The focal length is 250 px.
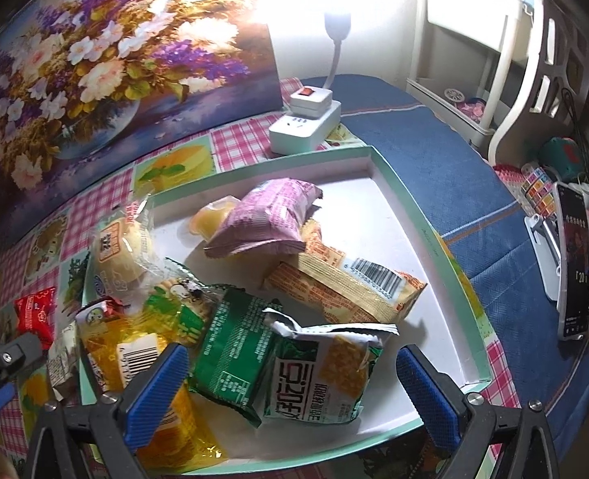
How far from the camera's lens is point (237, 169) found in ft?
0.731

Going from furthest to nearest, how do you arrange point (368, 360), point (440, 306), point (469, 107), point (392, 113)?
point (469, 107) → point (392, 113) → point (440, 306) → point (368, 360)

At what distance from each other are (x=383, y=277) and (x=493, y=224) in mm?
187

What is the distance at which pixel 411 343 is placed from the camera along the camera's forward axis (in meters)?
0.155

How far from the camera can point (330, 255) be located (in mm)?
151

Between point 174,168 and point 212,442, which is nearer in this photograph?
point 212,442

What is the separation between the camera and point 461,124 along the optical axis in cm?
35.8

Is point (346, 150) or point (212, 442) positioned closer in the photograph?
point (212, 442)

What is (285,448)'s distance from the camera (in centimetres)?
12.0

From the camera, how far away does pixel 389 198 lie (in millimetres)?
223

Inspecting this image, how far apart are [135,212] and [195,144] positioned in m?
0.171

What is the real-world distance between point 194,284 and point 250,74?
0.984 feet

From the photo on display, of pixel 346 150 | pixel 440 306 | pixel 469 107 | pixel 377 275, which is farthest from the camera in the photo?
pixel 469 107

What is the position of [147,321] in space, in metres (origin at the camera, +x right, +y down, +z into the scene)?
(-0.093, 0.049, 0.132)

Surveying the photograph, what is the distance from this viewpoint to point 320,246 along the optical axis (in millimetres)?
156

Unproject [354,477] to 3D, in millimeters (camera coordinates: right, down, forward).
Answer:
(42, 155, 105)

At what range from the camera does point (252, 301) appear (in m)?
0.151

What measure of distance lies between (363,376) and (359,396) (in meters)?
0.012

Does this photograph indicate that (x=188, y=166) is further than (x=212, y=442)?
Yes

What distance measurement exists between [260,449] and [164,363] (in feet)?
0.331

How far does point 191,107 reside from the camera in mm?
302

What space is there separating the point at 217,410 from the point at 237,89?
0.377m

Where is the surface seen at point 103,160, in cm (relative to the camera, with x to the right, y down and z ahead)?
(-29.1, -13.4, 28.9)
